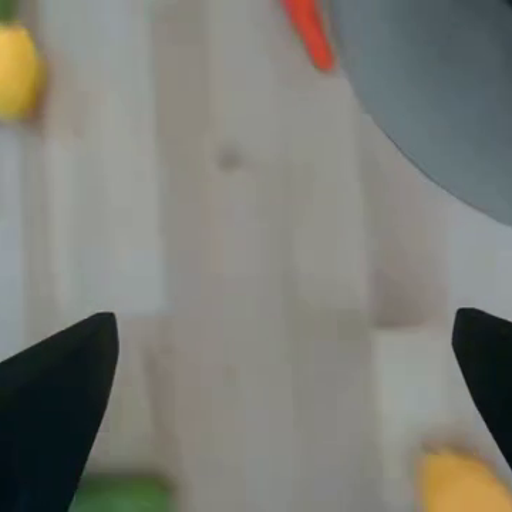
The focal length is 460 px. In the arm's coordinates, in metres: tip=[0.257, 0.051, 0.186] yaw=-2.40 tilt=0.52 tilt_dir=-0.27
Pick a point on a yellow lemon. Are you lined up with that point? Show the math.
Yellow lemon: pixel (4, 66)
Where the gripper would land: (351, 303)
Offset right in the picture ~ -0.235 m
Offset up in the picture ~ 0.167 m
Picture right, in the arm's axes = (cos(yaw), sin(yaw)) = (cos(-2.40), sin(-2.40)) = (-0.737, -0.675)
Picture up, in the arm's axes = (-sin(yaw), cos(yaw)) = (0.675, -0.737)
Move = offset right * picture right + offset up * picture up = -0.235 * (-0.737, -0.675) + 0.167 * (0.675, -0.737) = (0.286, 0.036) m
Target = tip + move = (0.257, 0.051) + (0.286, 0.036) = (0.543, 0.087) m
Length of the move = sqrt(0.286**2 + 0.036**2) = 0.288 m
Lined up (within 0.02 m)? 0.288 >= 0.02, so no
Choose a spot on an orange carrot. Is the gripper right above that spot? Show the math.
Orange carrot: pixel (320, 54)
Where the gripper would land: (351, 303)
Offset right in the picture ~ -0.016 m
Offset up in the picture ~ 0.164 m
Picture right, in the arm's axes = (cos(yaw), sin(yaw)) = (cos(-2.40), sin(-2.40)) = (-0.737, -0.675)
Picture up, in the arm's axes = (-sin(yaw), cos(yaw)) = (0.675, -0.737)
Move = offset right * picture right + offset up * picture up = -0.016 * (-0.737, -0.675) + 0.164 * (0.675, -0.737) = (0.122, -0.110) m
Target = tip + move = (0.257, 0.051) + (0.122, -0.110) = (0.379, -0.059) m
Length of the move = sqrt(0.122**2 + (-0.110)**2) = 0.164 m
Lined up (within 0.02 m)? 0.164 >= 0.02, so no
